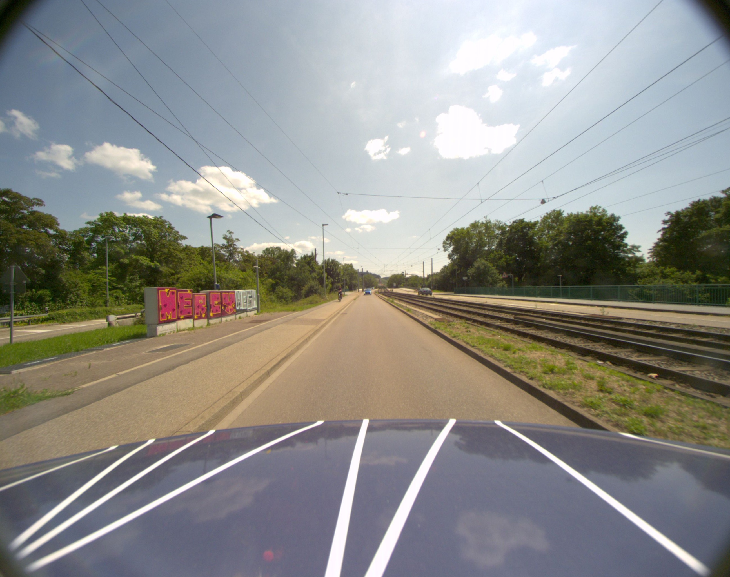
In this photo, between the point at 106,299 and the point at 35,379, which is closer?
the point at 35,379

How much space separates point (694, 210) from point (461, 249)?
3619cm

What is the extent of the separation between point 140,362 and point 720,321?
2072 centimetres

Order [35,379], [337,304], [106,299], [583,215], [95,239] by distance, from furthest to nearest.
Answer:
[583,215], [95,239], [106,299], [337,304], [35,379]

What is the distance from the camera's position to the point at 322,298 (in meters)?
26.7

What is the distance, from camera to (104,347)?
22.3 ft

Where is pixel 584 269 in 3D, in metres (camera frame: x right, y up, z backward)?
(37.35, 3.77, -43.89)

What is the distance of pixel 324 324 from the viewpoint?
11.4 meters

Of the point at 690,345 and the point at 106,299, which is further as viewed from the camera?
the point at 106,299

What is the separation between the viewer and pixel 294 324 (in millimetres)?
11085

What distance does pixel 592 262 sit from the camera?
44.6m

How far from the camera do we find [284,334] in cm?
881

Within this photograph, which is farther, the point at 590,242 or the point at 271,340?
the point at 590,242

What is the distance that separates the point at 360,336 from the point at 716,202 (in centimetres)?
6527

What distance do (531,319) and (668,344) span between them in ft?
14.4

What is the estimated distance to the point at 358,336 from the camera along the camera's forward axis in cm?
897

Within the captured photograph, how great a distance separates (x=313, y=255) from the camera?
204 ft

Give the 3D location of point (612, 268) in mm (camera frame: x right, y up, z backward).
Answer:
(40244, 3811, -41833)

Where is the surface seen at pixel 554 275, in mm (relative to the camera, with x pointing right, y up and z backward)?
(37063, 3115, -50588)

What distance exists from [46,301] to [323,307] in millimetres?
23043

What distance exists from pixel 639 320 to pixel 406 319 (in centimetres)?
1022

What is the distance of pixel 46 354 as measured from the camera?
6.54 m

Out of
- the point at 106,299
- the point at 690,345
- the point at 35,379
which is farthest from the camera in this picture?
the point at 106,299
